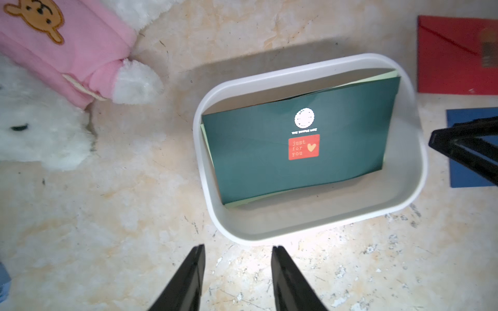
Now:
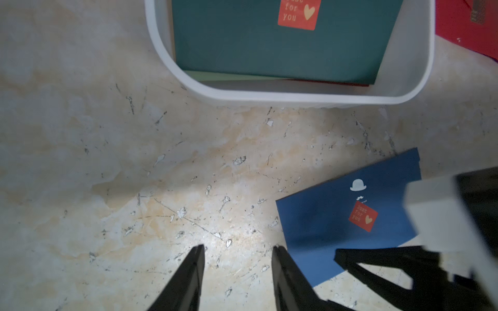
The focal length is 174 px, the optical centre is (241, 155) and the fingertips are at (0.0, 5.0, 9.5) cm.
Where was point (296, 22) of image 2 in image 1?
[303, 155]
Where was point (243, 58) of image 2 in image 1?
[267, 185]
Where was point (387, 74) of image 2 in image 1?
[391, 167]
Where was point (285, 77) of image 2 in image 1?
[300, 187]
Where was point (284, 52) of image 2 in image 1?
[297, 174]
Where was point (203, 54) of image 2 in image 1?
[239, 190]
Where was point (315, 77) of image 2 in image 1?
[325, 181]
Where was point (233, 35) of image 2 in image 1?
[257, 176]
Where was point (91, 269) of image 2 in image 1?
out of view
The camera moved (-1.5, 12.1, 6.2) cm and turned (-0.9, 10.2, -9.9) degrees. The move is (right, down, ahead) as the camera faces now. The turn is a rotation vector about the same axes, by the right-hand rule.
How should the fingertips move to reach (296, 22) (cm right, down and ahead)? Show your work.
Same point in image 1: (303, 155)
Lens distortion: small
With the camera's turn undone = (303, 155) rotated by (0.9, -10.2, 9.9) degrees = (269, 160)
Shift in y = 160 - 22 = 138 px
Pixels from centre = 160 - 155 = 5 px
Depth = (focal length · move down - pixels from centre · move ahead) / shift = (174 · 12.1 - 5 · 6.2) / 138 = (2105.4 - 31) / 138 = 2074.4 / 138 = 15.0 cm
Right of the camera ≈ 4.8 cm
Down from the camera ≈ -10.8 cm
Offset = (right, down, depth) - fingertips = (4.8, -10.8, 15.0) - (0.0, 5.0, 9.5) = (4.8, -15.8, 5.5) cm
Between the fingers? no
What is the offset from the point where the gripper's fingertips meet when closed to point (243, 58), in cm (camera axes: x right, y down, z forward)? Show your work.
Same point in image 1: (267, 185)
Lens distortion: small
With the camera's turn undone = (267, 185) rotated by (0.9, -10.2, 9.9) degrees = (231, 183)
Shift in y = 183 - 58 = 125 px
Pixels from centre = 183 - 155 = 28 px
Depth = (focal length · move down - pixels from centre · move ahead) / shift = (174 · 12.1 - 28 · 6.2) / 125 = (2105.4 - 173.6) / 125 = 1931.8 / 125 = 15.5 cm
Right of the camera ≈ 0.1 cm
Down from the camera ≈ -8.1 cm
Offset = (right, down, depth) - fingertips = (0.1, -8.1, 15.5) - (0.0, 5.0, 9.5) = (0.1, -13.1, 6.0) cm
Between the fingers? no
